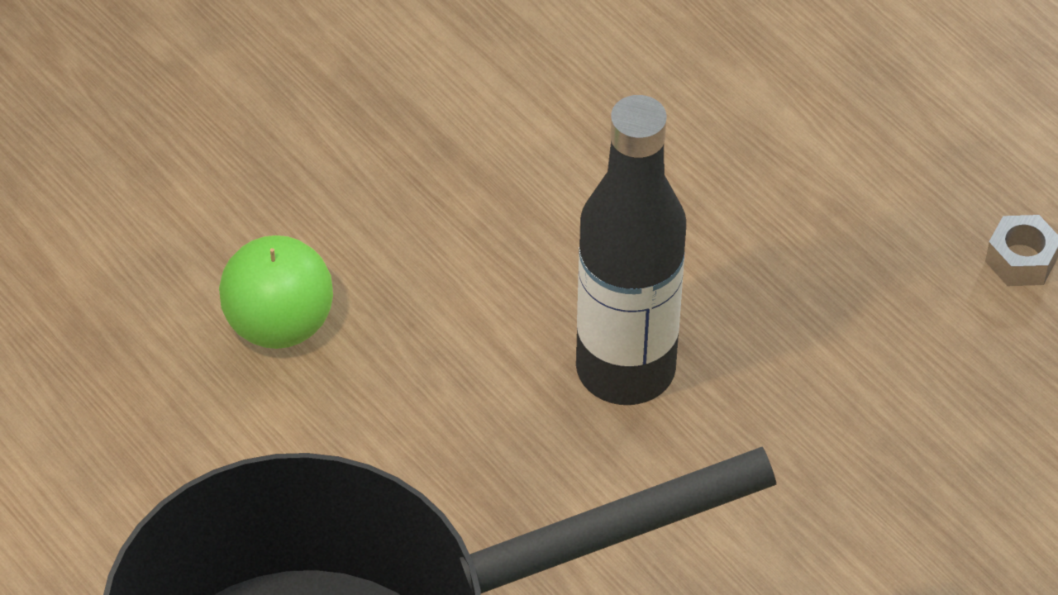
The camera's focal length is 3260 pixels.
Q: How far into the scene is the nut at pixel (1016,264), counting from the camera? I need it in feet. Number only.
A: 6.5
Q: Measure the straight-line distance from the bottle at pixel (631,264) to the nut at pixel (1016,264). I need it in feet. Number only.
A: 0.9
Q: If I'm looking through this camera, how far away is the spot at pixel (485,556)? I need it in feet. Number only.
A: 5.7
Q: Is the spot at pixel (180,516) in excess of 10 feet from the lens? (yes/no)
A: No
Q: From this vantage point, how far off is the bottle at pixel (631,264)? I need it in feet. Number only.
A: 6.0
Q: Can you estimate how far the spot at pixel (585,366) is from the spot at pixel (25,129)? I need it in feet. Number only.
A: 1.3
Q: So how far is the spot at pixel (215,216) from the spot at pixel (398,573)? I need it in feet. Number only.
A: 1.0
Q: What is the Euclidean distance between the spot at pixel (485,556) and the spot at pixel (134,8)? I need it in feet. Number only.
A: 1.8
